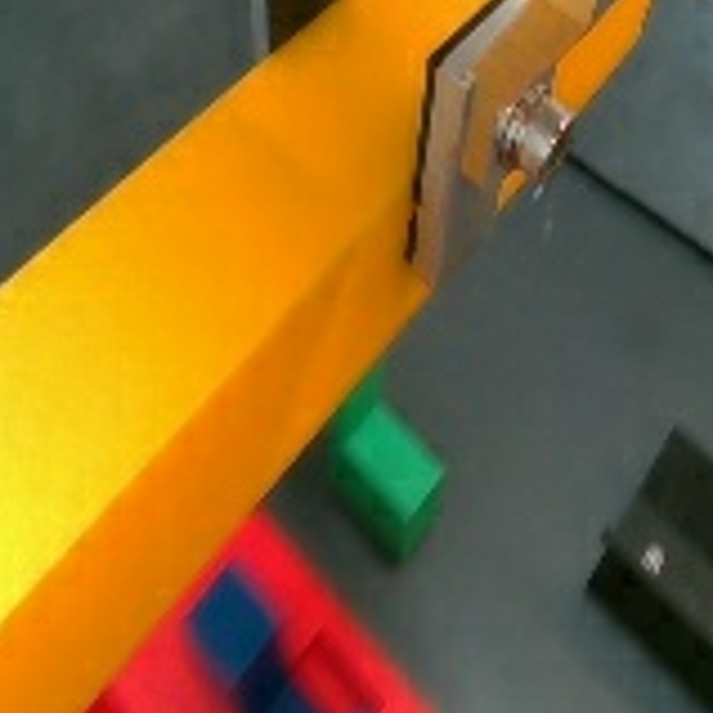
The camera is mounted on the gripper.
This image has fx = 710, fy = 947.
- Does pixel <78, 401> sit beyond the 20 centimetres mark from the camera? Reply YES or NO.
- NO
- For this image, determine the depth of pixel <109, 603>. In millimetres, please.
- Roughly 118 millimetres from the viewpoint.
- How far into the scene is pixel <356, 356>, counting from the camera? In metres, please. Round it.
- I'd estimate 0.15 metres.
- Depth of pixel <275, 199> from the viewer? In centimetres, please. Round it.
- Looks like 13 centimetres.
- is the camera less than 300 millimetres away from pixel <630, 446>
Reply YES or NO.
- NO
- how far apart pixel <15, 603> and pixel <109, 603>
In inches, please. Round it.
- About 1 inch, straight-line.
